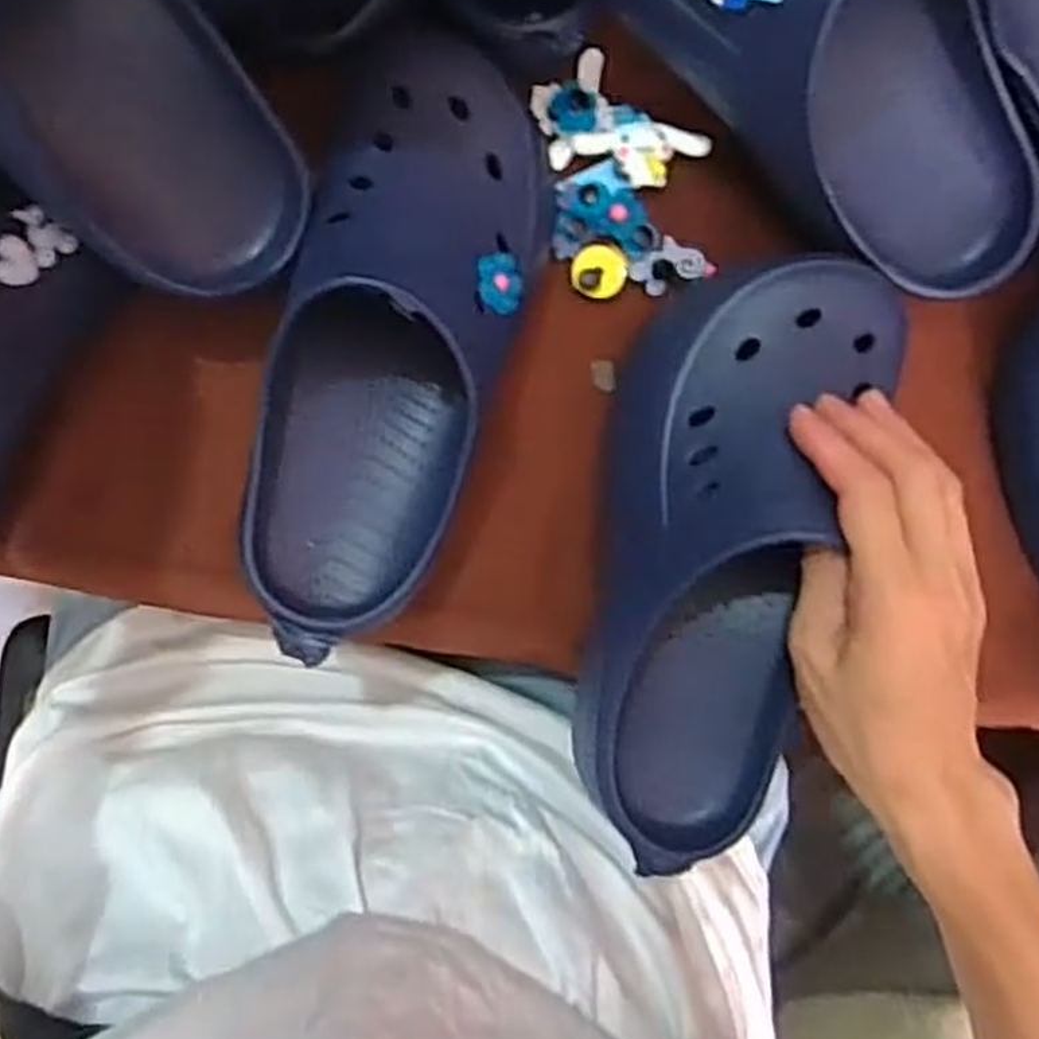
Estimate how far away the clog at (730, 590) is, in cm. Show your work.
Edges: (835, 259), (644, 874)
True size ≈ 26.8 cm
Size in pixels = √((835 − 644)² + (874 − 259)²) = 644 px
Focal length ≈ 1000 px
Depth = focal length × true size / size in pixels = 1000 × 26.8 / 644 = 41.6 cm
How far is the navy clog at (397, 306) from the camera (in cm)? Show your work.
Edges: (484, 53), (294, 657)
True size ≈ 25.7 cm
Size in pixels = √((484 − 294)² + (657 − 53)²) = 633 px
Depth = focal length × true size / size in pixels = 1000 × 25.7 / 633 = 40.6 cm
